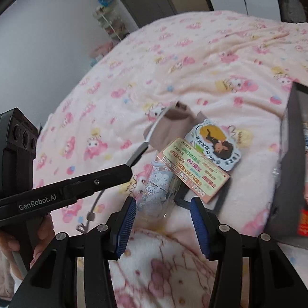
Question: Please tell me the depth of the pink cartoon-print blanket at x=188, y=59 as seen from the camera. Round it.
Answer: The distance between the camera and the pink cartoon-print blanket at x=188, y=59 comes out to 37 cm.

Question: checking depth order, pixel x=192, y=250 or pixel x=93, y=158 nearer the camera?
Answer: For pixel x=192, y=250 versus pixel x=93, y=158, closer to the camera is pixel x=192, y=250.

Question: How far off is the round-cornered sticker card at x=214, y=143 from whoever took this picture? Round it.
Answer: Looking through the camera, the round-cornered sticker card at x=214, y=143 is about 22 cm away.

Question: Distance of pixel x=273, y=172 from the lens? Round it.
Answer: Pixel x=273, y=172 is at a depth of 17 cm.

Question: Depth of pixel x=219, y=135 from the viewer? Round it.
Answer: Relative to the camera, pixel x=219, y=135 sits at a depth of 22 cm.

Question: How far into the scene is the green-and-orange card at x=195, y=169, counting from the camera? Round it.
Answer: Looking through the camera, the green-and-orange card at x=195, y=169 is about 21 cm away.

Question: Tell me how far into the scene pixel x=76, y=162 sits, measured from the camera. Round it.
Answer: Pixel x=76, y=162 has a depth from the camera of 38 cm.

